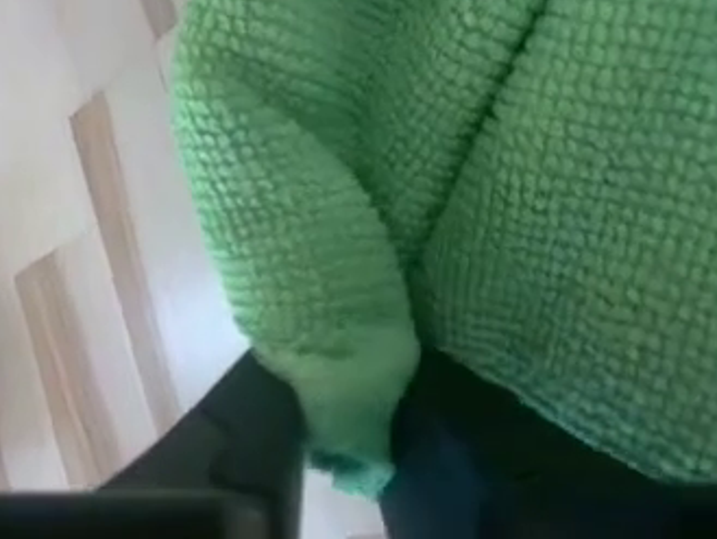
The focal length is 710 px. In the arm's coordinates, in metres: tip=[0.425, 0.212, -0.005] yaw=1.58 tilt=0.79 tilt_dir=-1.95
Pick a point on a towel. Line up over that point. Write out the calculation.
Towel: pixel (325, 337)
Going straight down, the gripper lands at: (356, 329)
Gap right in the image ≈ 0.012 m (as if seen from straight overhead; perspective puts the point's pixel left of the landing spot)
Gap up in the image ≈ 0.005 m
Image right, in the arm's axes = (cos(yaw), sin(yaw)) = (cos(1.58), sin(1.58)) = (-0.009, 1.000)
Image up, in the arm's axes = (-sin(yaw), cos(yaw)) = (-1.000, -0.009)
Move = gap right × image right + gap up × image up = 0.012 × (-0.009, 1.000) + 0.005 × (-1.000, -0.009) = (-0.005, 0.012) m
Target = tip + move = (0.425, 0.212) + (-0.005, 0.012) = (0.420, 0.224) m
Length of the move = √((-0.005)² + 0.012²) = 0.013 m
Lined up already (within 0.02 m)? 0.013 < 0.02, so yes
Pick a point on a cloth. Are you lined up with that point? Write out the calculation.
Cloth: pixel (354, 457)
Going straight down, the gripper lands at: (356, 329)
Gap right in the image ≈ 0.016 m
Gap up in the image ≈ -0.009 m
Image right, in the arm's axes = (cos(yaw), sin(yaw)) = (cos(1.58), sin(1.58)) = (-0.009, 1.000)
Image up, in the arm's axes = (-sin(yaw), cos(yaw)) = (-1.000, -0.009)
Move = gap right × image right + gap up × image up = 0.016 × (-0.009, 1.000) + (-0.009) × (-1.000, -0.009) = (0.009, 0.016) m
Target = tip + move = (0.425, 0.212) + (0.009, 0.016) = (0.434, 0.228) m
Length of the move = √(0.009² + 0.016²) = 0.018 m
Lined up (within 0.02 m)? 0.018 < 0.02, so yes
